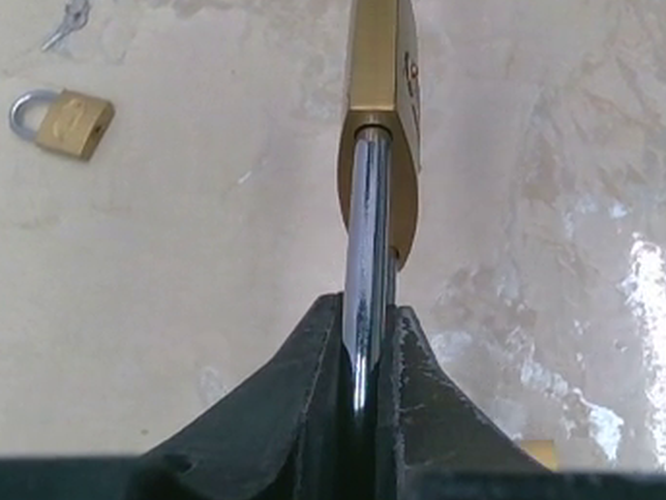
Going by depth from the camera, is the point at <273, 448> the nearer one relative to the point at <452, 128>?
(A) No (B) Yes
(B) Yes

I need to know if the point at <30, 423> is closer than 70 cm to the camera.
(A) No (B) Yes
(B) Yes

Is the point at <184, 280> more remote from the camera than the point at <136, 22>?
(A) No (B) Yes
(A) No

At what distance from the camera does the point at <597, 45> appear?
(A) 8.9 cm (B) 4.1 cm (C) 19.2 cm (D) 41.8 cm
(D) 41.8 cm

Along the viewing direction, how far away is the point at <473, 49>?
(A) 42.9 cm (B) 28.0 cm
(A) 42.9 cm

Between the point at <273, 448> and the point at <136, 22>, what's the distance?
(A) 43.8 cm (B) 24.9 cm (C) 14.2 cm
(A) 43.8 cm

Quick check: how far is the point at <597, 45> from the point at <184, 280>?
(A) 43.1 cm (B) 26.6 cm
(B) 26.6 cm

